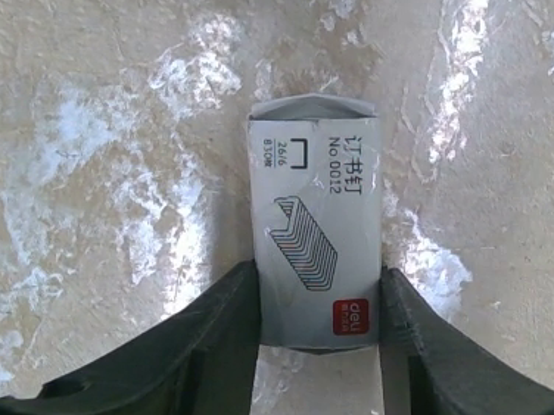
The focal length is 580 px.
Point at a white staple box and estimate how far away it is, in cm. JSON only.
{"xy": [316, 217], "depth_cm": 13.1}
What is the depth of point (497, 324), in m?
0.16
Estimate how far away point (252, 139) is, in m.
0.13
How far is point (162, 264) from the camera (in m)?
0.15
